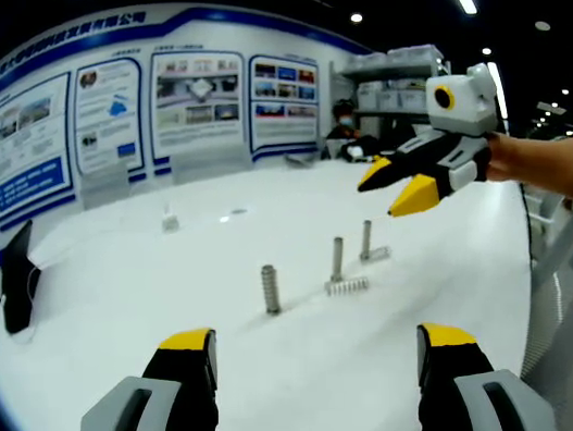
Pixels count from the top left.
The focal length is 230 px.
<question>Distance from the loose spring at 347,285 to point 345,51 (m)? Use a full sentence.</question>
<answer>The real-world distance between point 345,51 and the loose spring at 347,285 is approximately 3.520 m.</answer>
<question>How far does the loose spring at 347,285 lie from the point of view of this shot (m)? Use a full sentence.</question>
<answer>Seen from the camera, the loose spring at 347,285 lies at a depth of 0.261 m.</answer>
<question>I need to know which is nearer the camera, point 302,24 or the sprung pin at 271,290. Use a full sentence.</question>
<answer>Looking at point 302,24 and the sprung pin at 271,290, what sits nearer the lens is the sprung pin at 271,290.</answer>
